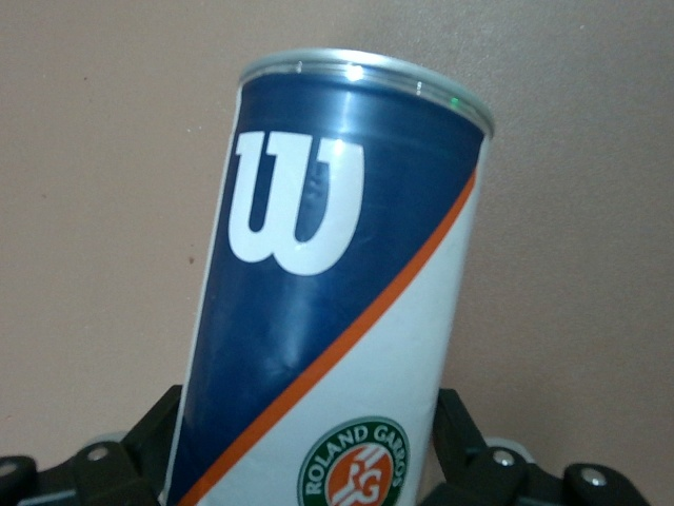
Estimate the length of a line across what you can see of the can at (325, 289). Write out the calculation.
Actual size ≈ 6.5 cm
Edges: (206, 267), (453, 314)
Size in pixels = √((453 - 206)² + (314 - 267)²) = 251 px
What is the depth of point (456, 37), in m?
0.156
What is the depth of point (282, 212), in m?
0.092
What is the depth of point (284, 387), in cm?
9.3
